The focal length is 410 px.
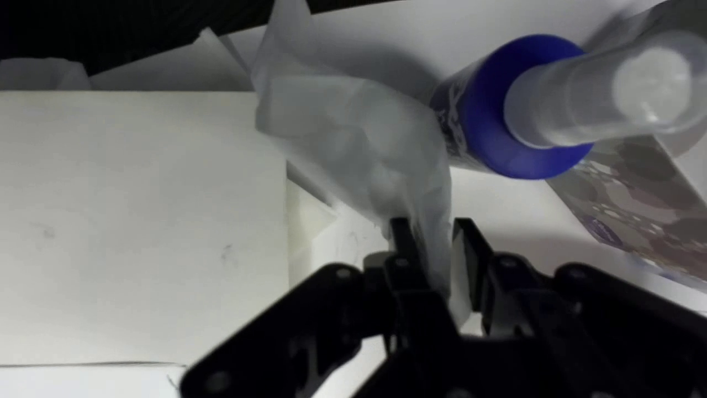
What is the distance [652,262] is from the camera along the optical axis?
24.8cm

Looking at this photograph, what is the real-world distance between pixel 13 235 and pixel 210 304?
0.357 feet

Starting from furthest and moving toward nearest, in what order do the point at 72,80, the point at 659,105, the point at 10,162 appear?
1. the point at 72,80
2. the point at 10,162
3. the point at 659,105

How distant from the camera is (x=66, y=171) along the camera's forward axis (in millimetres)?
214

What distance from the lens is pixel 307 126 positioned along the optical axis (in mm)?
163

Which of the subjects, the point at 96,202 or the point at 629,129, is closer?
the point at 629,129

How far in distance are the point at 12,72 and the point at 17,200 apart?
0.319 feet

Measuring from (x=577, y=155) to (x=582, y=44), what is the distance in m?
0.171

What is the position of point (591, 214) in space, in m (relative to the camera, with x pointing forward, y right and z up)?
(0.256, 0.148, -0.009)

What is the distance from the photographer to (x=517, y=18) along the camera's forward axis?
0.859 ft

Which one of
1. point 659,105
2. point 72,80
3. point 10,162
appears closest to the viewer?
point 659,105

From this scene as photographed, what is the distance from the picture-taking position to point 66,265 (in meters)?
0.221

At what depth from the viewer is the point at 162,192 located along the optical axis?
0.219m

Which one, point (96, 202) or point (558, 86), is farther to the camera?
point (96, 202)

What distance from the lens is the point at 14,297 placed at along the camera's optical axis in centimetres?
22.1

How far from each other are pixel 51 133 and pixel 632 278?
0.378m

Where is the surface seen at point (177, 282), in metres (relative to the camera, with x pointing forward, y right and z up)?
(0.227, -0.100, -0.046)

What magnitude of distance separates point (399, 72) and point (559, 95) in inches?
6.52

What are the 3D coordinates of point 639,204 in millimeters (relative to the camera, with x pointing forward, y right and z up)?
(197, 137, -2)

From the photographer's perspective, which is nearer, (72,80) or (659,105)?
(659,105)

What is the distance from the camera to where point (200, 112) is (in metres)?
0.215

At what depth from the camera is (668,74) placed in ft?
0.280

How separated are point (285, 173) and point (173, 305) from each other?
98 mm
